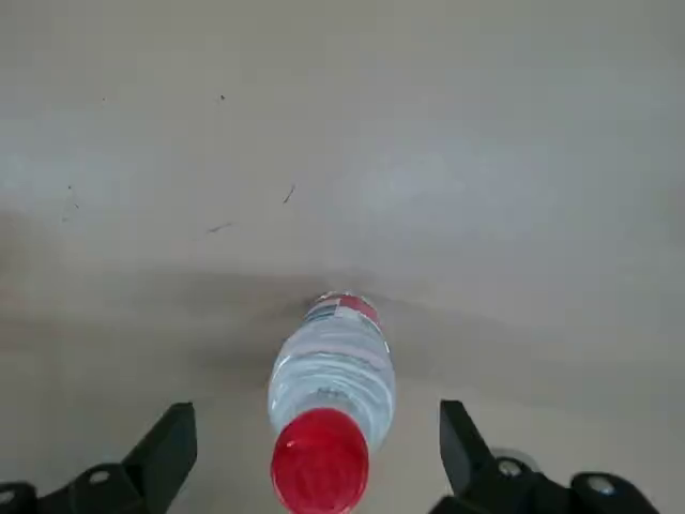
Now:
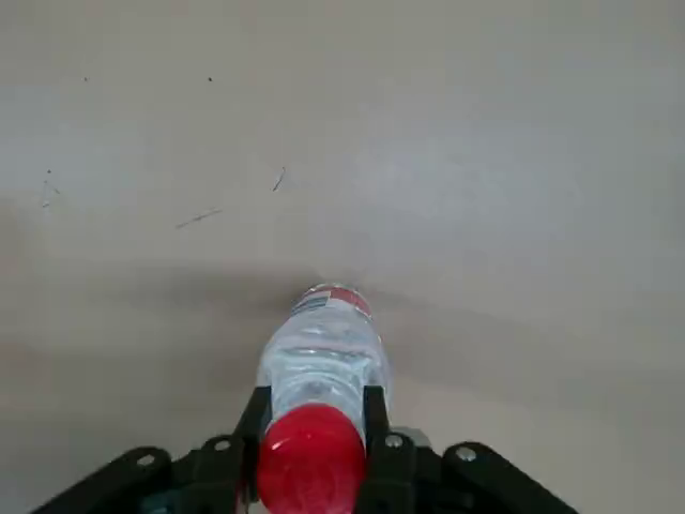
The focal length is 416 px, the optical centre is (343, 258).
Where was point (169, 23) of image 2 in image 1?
[182, 43]
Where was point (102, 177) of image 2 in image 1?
[120, 191]
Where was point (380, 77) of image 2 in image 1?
[384, 93]
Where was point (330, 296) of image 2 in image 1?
[339, 304]
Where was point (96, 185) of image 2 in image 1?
[115, 199]
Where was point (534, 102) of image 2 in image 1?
[531, 114]
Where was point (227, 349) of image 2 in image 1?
[241, 353]
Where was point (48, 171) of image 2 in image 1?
[69, 186]
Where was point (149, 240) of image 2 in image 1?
[165, 250]
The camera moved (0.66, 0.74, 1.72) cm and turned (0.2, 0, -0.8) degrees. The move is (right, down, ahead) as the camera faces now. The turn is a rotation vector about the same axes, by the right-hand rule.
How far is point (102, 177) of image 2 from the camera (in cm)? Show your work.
In image 1: (120, 191)
Lens distortion: small
Corrected for the turn = (120, 191) rotated by (-0.2, 0, 0.8) degrees = (121, 189)
Parallax in x = 121 − 102 = 19 px
Pixels from centre = 121 − 343 = -222 px
Depth = (focal length × move right − pixels from centre × move ahead) ÷ parallax = (416 × 0.66 − (-222) × 1.72) ÷ 19 = (274.56 − (-381.84)) ÷ 19 = 656.4 ÷ 19 = 34.5 cm
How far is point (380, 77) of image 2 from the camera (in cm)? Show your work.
In image 1: (384, 93)
Lens distortion: small
Corrected for the turn = (384, 93) rotated by (-0.2, 0, 0.8) degrees = (386, 95)
Parallax in y = 95 − 77 = 18 px
Pixels from centre = 95 − 258 = -163 px
Depth = (focal length × move down − pixels from centre × move ahead) ÷ parallax = (416 × 0.74 − (-163) × 1.72) ÷ 18 = (307.84 − (-280.36)) ÷ 18 = 588.2 ÷ 18 = 32.7 cm
